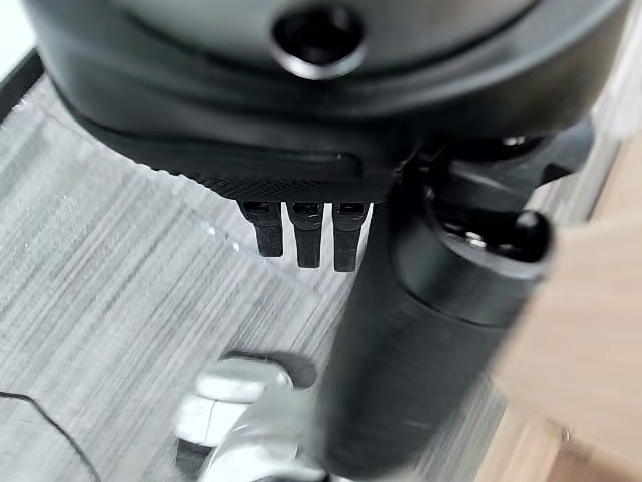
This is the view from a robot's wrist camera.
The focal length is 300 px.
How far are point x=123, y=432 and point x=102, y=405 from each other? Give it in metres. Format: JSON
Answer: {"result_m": 0.052}
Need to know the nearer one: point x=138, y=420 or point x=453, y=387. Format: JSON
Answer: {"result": "point x=453, y=387"}
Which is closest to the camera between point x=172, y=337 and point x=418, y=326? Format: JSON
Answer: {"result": "point x=418, y=326"}
